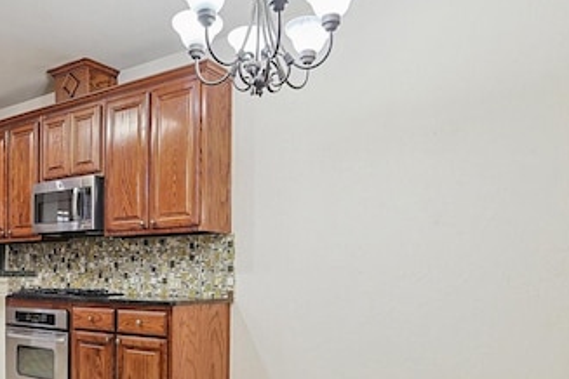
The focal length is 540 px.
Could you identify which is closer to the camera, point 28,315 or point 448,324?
point 448,324

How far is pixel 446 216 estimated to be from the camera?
2960 millimetres

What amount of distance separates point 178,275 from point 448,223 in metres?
1.82

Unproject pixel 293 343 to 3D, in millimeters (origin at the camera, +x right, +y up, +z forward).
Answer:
(47, -953, 3272)

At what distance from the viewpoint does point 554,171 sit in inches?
109

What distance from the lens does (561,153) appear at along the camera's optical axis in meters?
2.76

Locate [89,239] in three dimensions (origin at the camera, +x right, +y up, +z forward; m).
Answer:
(-1.64, -0.41, 4.29)

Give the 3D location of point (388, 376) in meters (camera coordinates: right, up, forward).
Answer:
(0.56, -1.03, 2.98)

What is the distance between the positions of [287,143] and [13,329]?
2.42 meters

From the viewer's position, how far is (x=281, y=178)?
3.45 metres

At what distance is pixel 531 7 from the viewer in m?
2.92

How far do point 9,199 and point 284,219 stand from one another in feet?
8.15

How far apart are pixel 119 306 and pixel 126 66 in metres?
1.98

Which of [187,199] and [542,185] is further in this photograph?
[187,199]

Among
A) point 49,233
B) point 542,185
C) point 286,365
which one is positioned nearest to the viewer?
point 542,185

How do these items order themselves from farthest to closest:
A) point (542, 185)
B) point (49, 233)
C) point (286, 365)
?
point (49, 233) > point (286, 365) > point (542, 185)

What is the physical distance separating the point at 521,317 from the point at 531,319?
43 mm

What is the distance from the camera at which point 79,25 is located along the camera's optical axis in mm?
3452

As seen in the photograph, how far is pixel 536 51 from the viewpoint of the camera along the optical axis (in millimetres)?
2866

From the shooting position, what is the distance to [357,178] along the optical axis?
322 centimetres

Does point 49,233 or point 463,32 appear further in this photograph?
point 49,233

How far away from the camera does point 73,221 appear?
3.71 metres

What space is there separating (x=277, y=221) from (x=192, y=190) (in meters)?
0.57
